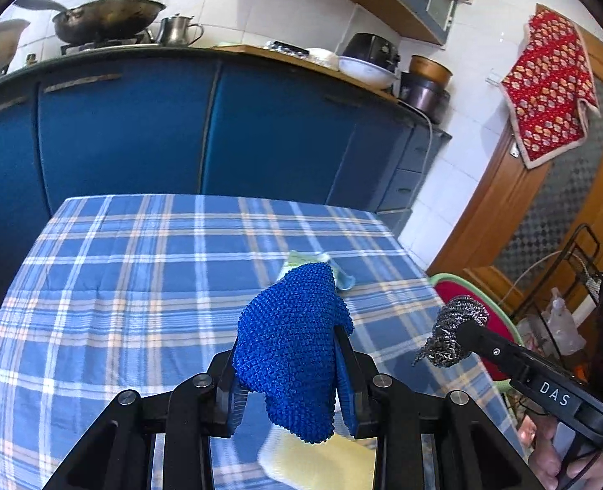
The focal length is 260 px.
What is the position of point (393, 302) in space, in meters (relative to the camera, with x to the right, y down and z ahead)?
(0.111, 0.068, 0.291)

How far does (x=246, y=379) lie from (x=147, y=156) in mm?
537

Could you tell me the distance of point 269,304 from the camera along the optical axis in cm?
9.8

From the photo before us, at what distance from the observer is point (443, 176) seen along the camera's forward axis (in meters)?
1.21

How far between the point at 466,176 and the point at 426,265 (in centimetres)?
57.5

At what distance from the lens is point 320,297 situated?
0.345 feet

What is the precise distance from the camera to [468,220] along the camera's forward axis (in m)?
1.10

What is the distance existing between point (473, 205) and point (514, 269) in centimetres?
38.8

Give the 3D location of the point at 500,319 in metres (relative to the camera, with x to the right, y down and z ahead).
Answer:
(0.361, 0.125, 0.349)

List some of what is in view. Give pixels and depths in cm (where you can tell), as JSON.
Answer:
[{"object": "blue checked cloth", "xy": [133, 292], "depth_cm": 19.8}, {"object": "yellow sponge", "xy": [322, 468], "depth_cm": 12.8}, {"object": "wok", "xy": [108, 16]}, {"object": "wooden door", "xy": [530, 212]}, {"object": "blue knitted scrub cloth", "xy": [293, 347], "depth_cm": 8.3}]

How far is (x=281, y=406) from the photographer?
0.233ft

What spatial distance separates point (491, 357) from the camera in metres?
0.12

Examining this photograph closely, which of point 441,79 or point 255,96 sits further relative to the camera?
point 441,79

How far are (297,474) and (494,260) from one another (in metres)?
1.33

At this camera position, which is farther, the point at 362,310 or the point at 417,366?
the point at 362,310

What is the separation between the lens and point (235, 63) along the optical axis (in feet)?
1.41

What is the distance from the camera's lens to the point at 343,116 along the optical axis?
2.306ft
